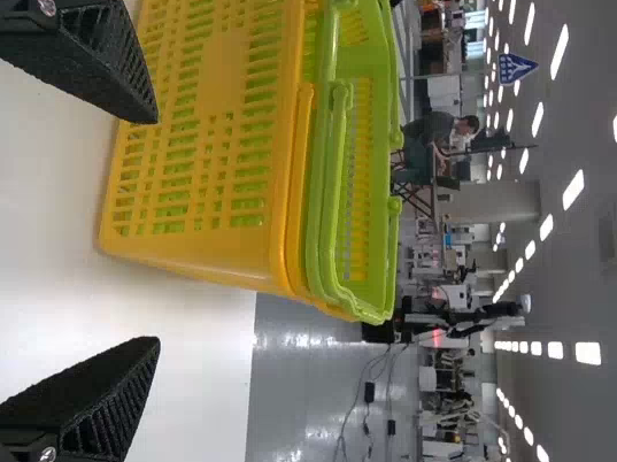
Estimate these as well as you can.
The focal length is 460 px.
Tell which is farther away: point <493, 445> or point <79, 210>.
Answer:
I'd go with point <493, 445>.
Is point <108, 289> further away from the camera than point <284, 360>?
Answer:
no
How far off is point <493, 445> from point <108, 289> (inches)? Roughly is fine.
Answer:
Roughly 386 inches.
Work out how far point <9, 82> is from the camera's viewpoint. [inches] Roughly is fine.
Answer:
Around 12 inches.
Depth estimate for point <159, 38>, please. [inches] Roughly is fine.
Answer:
The camera is 16 inches from point <159, 38>.
